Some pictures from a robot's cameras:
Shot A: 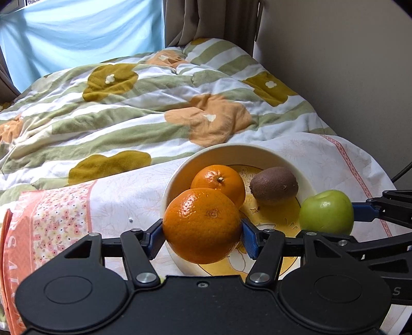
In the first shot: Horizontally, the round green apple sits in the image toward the right.
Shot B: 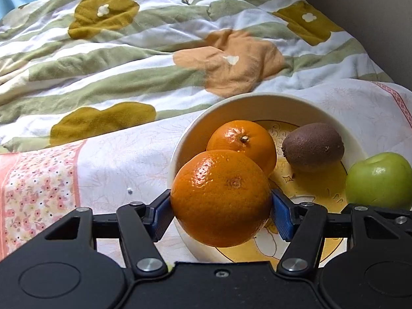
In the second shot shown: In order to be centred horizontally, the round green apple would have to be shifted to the left.
